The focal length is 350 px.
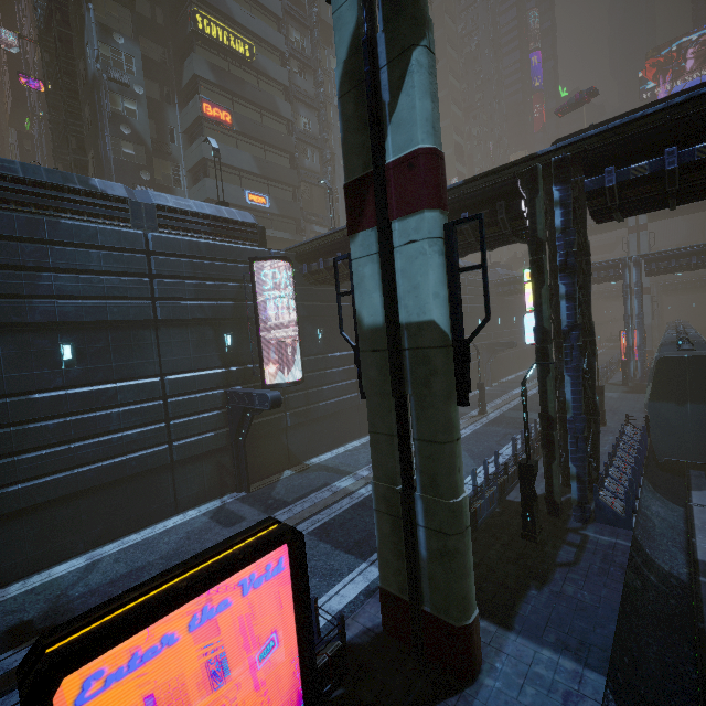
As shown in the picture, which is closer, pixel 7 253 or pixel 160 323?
pixel 7 253

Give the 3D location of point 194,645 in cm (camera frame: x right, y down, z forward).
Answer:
(-374, 692, 834)

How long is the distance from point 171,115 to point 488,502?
33973 mm

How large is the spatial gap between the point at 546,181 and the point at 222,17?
30.7 meters

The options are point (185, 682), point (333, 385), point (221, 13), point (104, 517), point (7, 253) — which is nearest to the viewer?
point (185, 682)

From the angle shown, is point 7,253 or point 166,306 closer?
point 7,253

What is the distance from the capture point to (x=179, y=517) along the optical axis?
14805 mm

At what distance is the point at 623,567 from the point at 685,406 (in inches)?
388

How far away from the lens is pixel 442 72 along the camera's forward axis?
72875 millimetres

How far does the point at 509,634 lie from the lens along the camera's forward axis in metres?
7.89

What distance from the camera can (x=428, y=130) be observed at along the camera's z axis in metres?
6.40

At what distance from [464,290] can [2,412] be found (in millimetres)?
34715

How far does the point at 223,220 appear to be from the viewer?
17.5m

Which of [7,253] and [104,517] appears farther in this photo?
[104,517]

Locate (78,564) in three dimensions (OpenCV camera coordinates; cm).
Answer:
(-939, 724, 1209)

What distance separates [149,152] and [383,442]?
27907 mm

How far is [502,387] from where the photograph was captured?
37.8m

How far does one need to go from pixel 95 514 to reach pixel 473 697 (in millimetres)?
13407

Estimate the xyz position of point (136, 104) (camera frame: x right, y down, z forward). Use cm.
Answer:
(-1500, -1721, 2442)

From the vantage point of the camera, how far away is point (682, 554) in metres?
11.4

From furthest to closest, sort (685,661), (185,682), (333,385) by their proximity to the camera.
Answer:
(333,385)
(685,661)
(185,682)

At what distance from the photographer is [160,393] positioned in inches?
575

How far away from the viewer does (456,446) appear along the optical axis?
6.81 metres
